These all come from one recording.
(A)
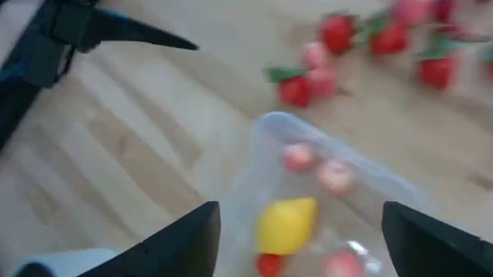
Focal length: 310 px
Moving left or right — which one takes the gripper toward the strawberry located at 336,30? right
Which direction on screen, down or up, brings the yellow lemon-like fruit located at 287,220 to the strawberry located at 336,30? up
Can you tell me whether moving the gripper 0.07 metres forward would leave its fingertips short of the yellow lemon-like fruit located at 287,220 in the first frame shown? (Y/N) Y
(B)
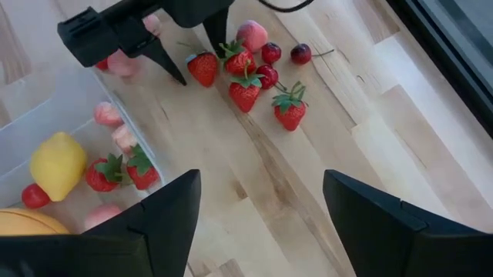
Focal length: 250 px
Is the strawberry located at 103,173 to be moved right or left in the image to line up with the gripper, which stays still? right
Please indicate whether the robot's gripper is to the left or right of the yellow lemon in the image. right
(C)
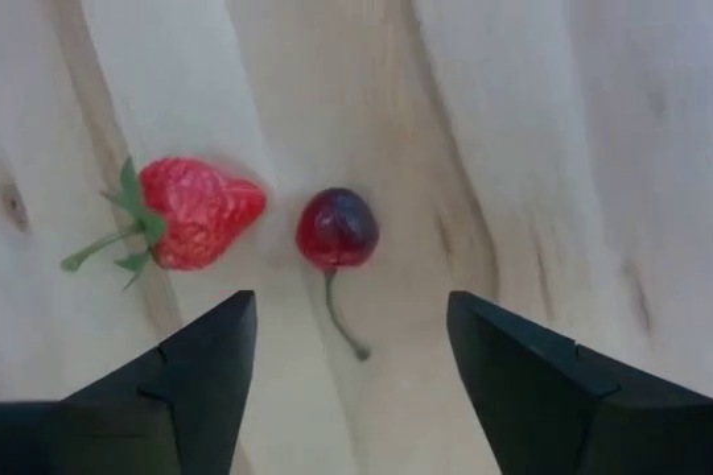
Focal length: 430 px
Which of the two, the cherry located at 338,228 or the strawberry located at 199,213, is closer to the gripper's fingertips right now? the cherry
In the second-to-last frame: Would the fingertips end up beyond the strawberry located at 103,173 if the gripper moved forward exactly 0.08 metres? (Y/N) N
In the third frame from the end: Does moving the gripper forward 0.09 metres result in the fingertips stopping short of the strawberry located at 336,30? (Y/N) Y
